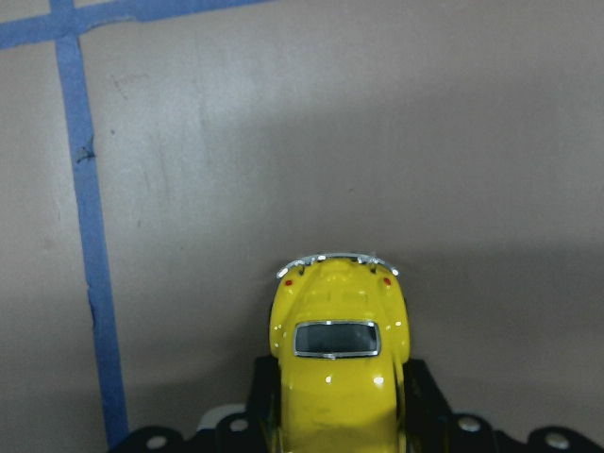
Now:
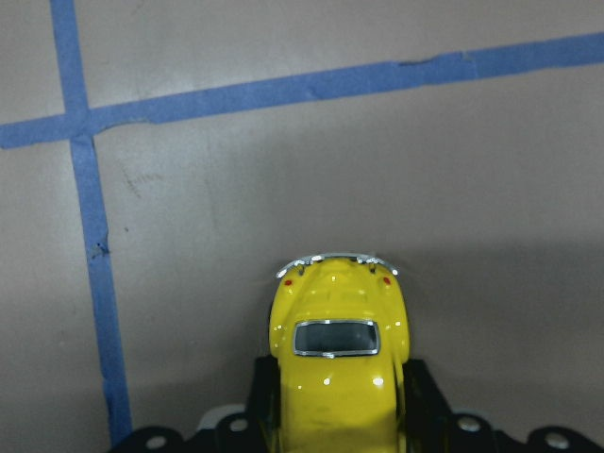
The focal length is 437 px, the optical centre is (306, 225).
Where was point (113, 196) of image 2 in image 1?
[99, 98]
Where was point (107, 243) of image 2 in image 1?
[92, 146]
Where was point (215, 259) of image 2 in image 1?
[203, 161]
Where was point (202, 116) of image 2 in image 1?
[191, 13]
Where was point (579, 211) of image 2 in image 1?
[569, 106]
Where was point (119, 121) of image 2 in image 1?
[106, 20]
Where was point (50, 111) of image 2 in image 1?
[35, 11]
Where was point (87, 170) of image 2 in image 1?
[72, 71]
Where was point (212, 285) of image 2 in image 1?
[200, 188]
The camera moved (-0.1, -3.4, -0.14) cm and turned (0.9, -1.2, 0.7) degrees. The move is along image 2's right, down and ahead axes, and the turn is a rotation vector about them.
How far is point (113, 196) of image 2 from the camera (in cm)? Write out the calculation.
Match in image 1: (99, 98)
Lens distortion: small
Without the rotation = (99, 98) rotated by (-0.9, 1.2, -0.7) degrees = (110, 109)
Parallax in y = 109 - 196 = -87 px
Pixels from centre = 109 - 225 = -116 px
Depth = (focal length * move down - pixels from centre * move ahead) / parallax = (437 * (-3.4) - (-116) * (-0.14)) / (-87) = (-1485.8 - 16.24) / (-87) = -1502.04 / (-87) = 17.3 cm
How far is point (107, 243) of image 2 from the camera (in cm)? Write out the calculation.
Match in image 1: (92, 146)
Lens distortion: small
Without the rotation = (92, 146) rotated by (-0.9, 1.2, -0.7) degrees = (103, 156)
Parallax in y = 156 - 243 = -87 px
Pixels from centre = 156 - 225 = -69 px
Depth = (focal length * move down - pixels from centre * move ahead) / parallax = (437 * (-3.4) - (-69) * (-0.14)) / (-87) = (-1485.8 - 9.66) / (-87) = -1495.46 / (-87) = 17.2 cm
